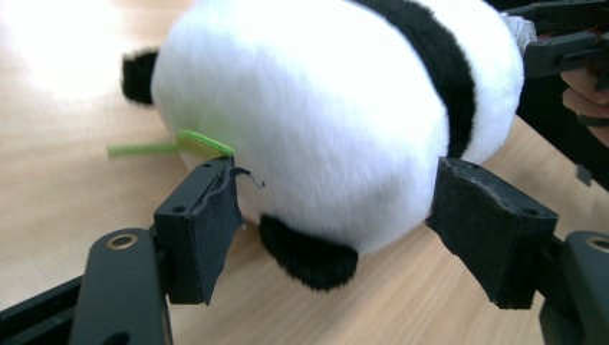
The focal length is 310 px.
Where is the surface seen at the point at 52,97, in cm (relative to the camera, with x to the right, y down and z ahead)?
(-14.6, -4.4, 18.0)

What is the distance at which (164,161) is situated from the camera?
18.3cm

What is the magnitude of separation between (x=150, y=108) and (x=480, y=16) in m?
0.20

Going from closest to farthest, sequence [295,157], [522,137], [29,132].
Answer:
[295,157], [29,132], [522,137]

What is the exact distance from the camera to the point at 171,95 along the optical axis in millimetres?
126

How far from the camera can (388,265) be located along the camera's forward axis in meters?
0.20

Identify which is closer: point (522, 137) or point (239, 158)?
point (239, 158)

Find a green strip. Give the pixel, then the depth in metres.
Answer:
[201, 143], 0.126 metres

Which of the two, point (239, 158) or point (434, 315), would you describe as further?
point (434, 315)

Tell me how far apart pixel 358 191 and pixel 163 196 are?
11.2 cm

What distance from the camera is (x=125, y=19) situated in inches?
9.81

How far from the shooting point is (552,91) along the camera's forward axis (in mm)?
503

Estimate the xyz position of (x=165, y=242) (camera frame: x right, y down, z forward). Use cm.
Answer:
(-3.1, 1.6, 7.0)

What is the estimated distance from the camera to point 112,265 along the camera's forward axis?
0.200 ft

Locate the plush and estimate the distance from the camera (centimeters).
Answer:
(323,108), 10.7 centimeters

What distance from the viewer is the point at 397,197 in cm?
11.8

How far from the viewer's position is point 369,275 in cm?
19.2

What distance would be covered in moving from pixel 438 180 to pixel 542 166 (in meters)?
0.40
